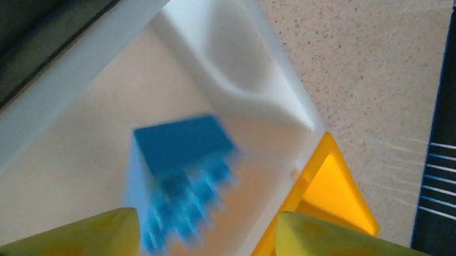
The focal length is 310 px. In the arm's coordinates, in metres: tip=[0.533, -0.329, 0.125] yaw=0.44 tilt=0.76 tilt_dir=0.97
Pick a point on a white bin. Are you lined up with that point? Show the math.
White bin: pixel (257, 82)
Where the gripper would land, going straight down: (94, 158)
Gap right in the picture ≈ 0.065 m
Gap up in the picture ≈ 0.042 m
Picture right, in the arm's axes = (cos(yaw), sin(yaw)) = (cos(0.44), sin(0.44)) = (0.905, 0.426)
Picture up, in the arm's axes = (-sin(yaw), cos(yaw)) = (-0.426, 0.905)
Move = gap right · picture right + gap up · picture up = 0.065 · (0.905, 0.426) + 0.042 · (-0.426, 0.905) = (0.041, 0.066) m
New position = tip + move = (0.533, -0.329) + (0.041, 0.066) = (0.574, -0.263) m
Length of the move = √(0.041² + 0.066²) = 0.078 m
Lined up (within 0.02 m)? 0.078 ≥ 0.02, so no
